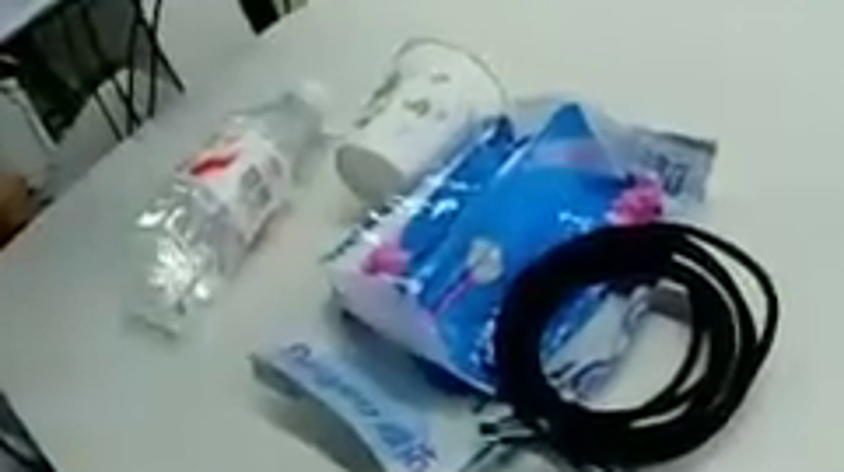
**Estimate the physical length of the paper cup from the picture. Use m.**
Around 0.093 m, longest side.

